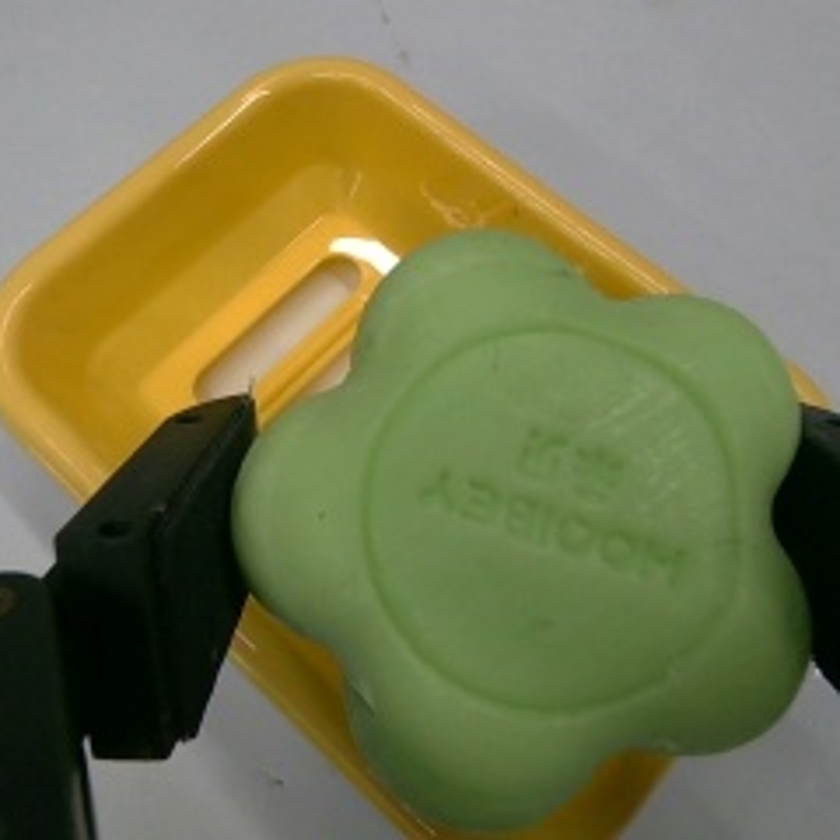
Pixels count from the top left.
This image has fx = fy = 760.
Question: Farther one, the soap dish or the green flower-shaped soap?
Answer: soap dish

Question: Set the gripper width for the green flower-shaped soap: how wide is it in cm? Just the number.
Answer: 5.9

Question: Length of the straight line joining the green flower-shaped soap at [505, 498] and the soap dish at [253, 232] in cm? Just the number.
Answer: 10.5

